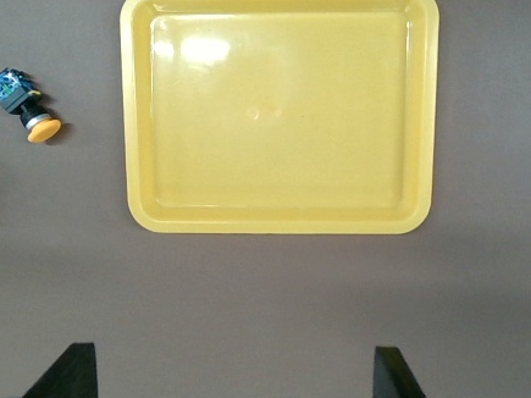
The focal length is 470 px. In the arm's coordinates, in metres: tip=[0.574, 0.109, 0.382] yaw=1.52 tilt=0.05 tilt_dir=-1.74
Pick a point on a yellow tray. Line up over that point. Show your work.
Yellow tray: pixel (280, 100)
Where the gripper would land: (275, 199)
Offset right in the picture: about 0.007 m
Offset up in the picture: about 0.113 m
Picture right, in the arm's axes = (cos(yaw), sin(yaw)) = (cos(1.52), sin(1.52)) = (0.051, 0.999)
Picture up, in the arm's axes = (-sin(yaw), cos(yaw)) = (-0.999, 0.051)
Move = offset right * picture right + offset up * picture up = 0.007 * (0.051, 0.999) + 0.113 * (-0.999, 0.051) = (-0.113, 0.013) m
Target = tip + move = (0.574, 0.109) + (-0.113, 0.013) = (0.461, 0.122) m
Distance to move = sqrt((-0.113)^2 + 0.013^2) = 0.114 m
Lined up before the move (within 0.02 m)? 0.114 >= 0.02, so no
